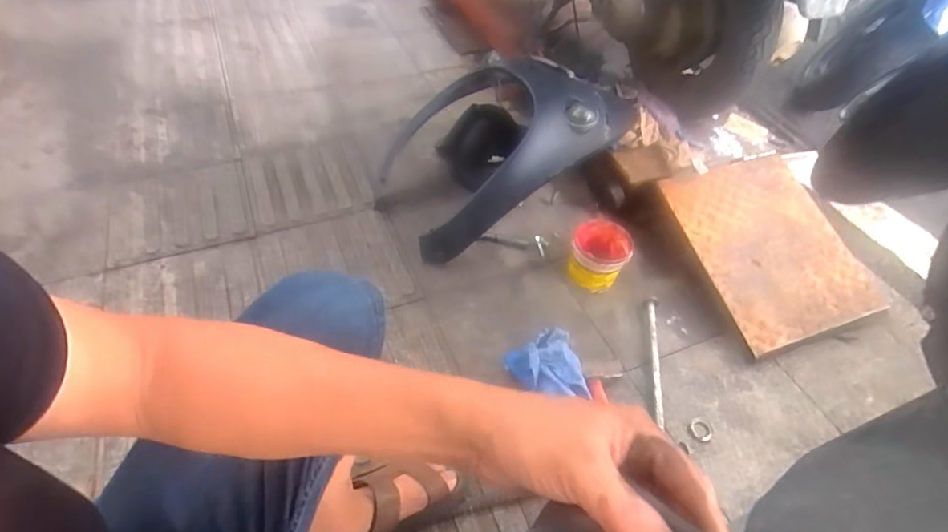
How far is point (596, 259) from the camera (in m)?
1.02
